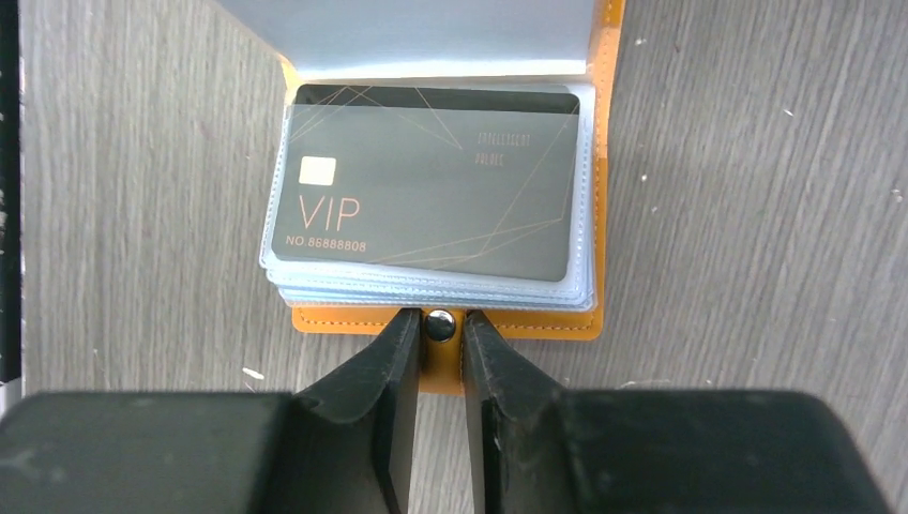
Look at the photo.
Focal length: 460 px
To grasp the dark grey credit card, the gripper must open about 52 millimeters.
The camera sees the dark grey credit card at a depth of 130 millimeters.
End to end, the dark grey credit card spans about 82 millimeters.
